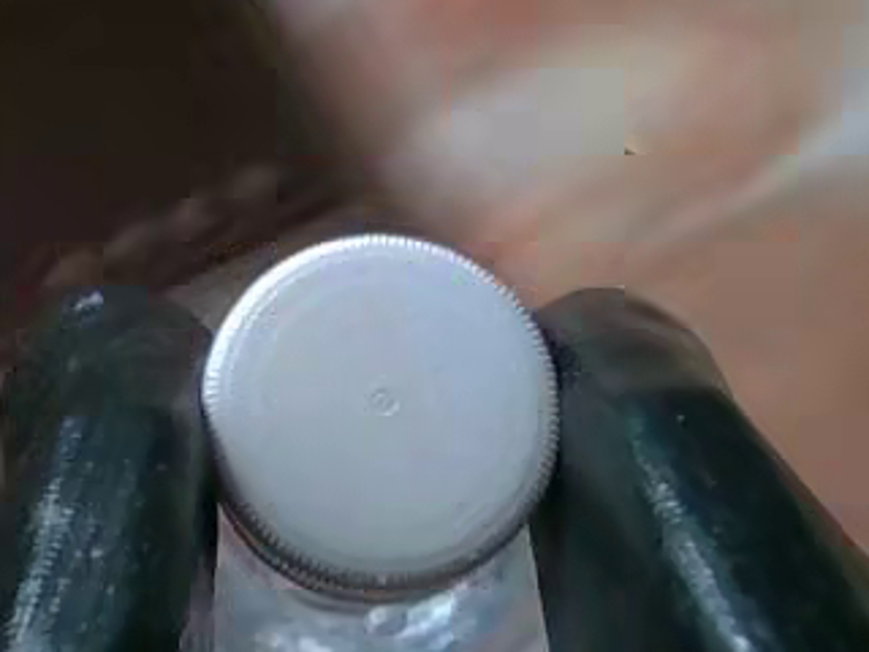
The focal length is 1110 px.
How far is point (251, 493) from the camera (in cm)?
8.1
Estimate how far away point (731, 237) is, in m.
0.218
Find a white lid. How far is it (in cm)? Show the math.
Position in the image: (376, 373)
Opposite edges: (341, 239), (426, 582)
Apparent size = √((426 − 341)² + (582 − 239)²) = 353 px
Physical size ≈ 2.7 cm
Depth = focal length × physical size / apparent size = 1110 × 2.7 / 353 = 8.5 cm
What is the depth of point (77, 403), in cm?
7.6
